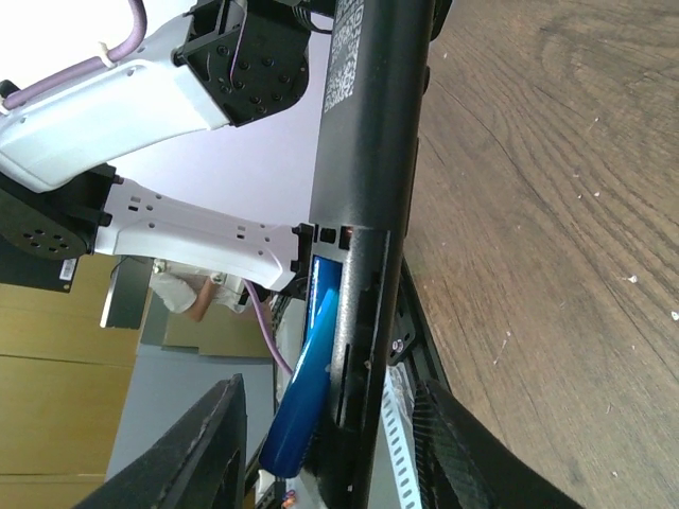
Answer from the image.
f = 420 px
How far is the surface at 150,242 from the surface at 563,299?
About 363 millimeters.

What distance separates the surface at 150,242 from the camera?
Roughly 397 millimeters from the viewpoint.

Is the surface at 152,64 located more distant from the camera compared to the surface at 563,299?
nope

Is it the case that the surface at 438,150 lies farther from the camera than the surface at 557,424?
yep

